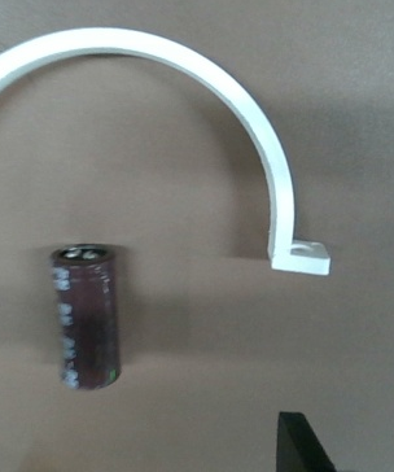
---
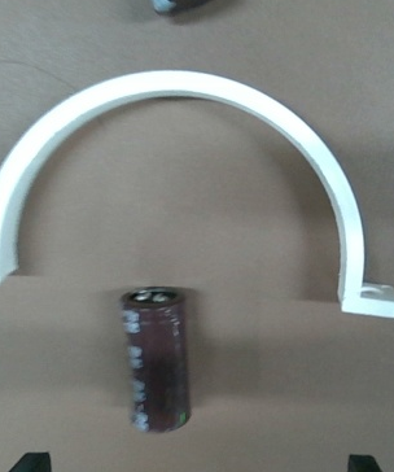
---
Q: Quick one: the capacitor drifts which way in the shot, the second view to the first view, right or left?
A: left
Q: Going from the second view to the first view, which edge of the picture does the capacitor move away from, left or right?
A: right
